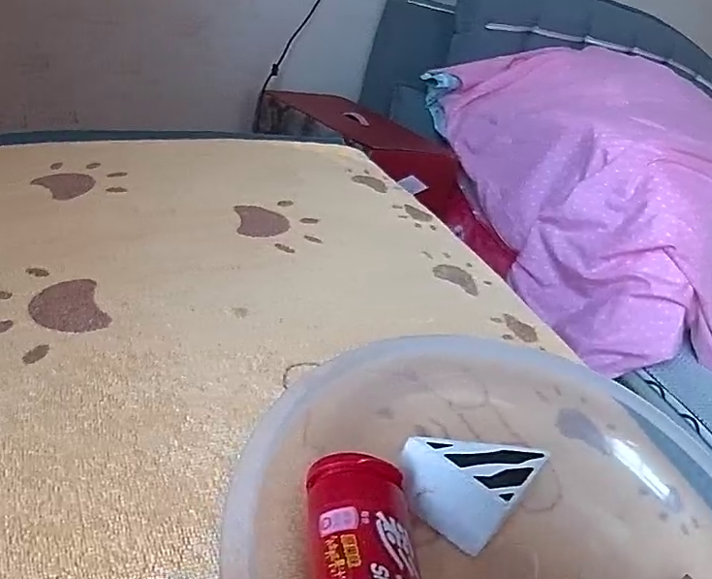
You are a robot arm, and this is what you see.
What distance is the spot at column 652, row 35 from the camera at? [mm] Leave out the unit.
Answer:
1912
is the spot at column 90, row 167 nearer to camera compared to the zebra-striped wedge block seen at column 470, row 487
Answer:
No
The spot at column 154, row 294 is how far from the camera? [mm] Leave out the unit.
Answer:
270
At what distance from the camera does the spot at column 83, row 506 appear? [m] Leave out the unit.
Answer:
0.166
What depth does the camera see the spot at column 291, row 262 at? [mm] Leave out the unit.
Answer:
329
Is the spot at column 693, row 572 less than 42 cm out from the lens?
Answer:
Yes
